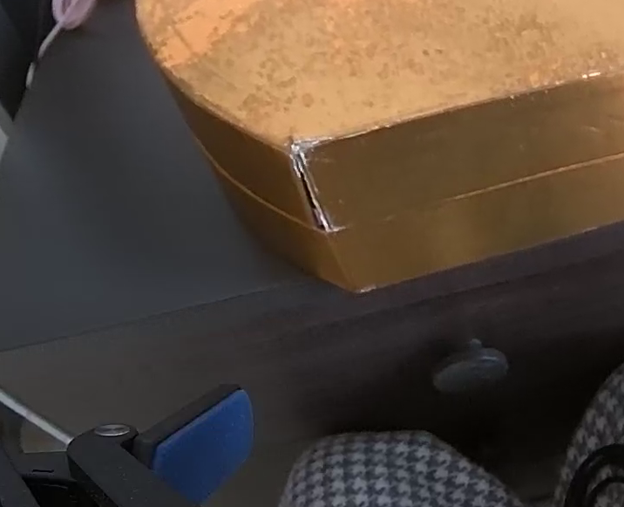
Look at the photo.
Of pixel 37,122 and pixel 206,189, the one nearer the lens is pixel 206,189.
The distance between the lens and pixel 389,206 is 23.9 centimetres.
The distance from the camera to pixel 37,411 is 39.2 centimetres.
